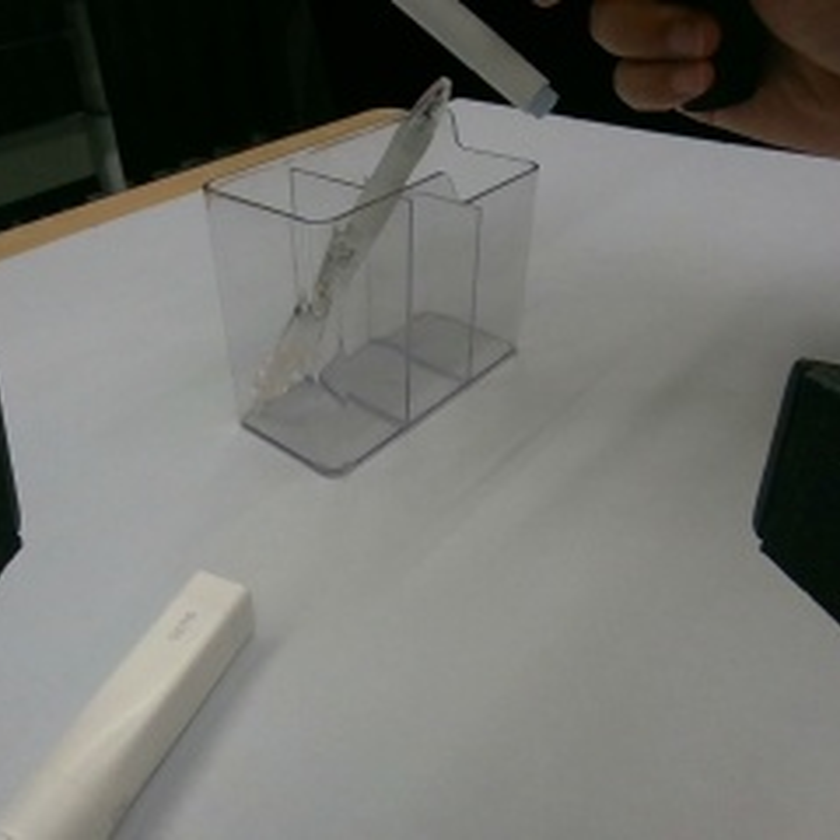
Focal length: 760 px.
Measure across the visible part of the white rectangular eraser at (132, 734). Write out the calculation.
Actual size ≈ 2.3 cm
Edges: (92, 700), (162, 759)
Size in pixels = √((162 - 92)² + (759 - 700)²) = 92 px
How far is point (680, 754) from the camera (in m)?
0.194
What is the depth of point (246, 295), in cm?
27.2
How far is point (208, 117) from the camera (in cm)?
201.1
